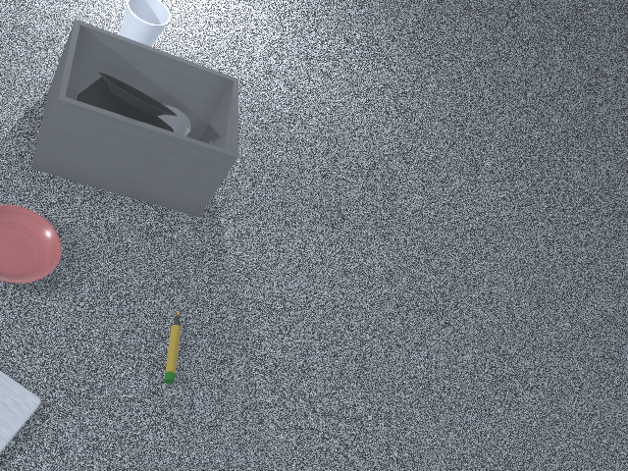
From the camera's point of view, is the cup at (148, 14) or the marker at (173, 351) farther away?
1. the marker
2. the cup
2.
Check whether the plate at (137, 94) lies at a greater depth than the spot at (113, 24).
1. Yes
2. No
2.
how far is it the marker at (173, 351) to the spot at (84, 186)
1. 0.34 meters
2. 0.66 meters
1.
